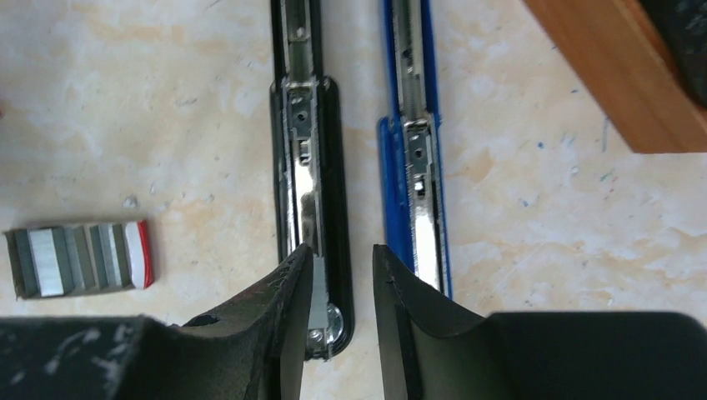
Question: What's the depth to the point at (56,81) in cm?
Answer: 19.1 cm

Question: Looking at this photo, is the point at (359,139) or the point at (288,114) farther from where the picture was taken?
Answer: The point at (359,139)

Question: So how far away from us is the point at (89,136) in this picture in cm?
Answer: 19.5 cm

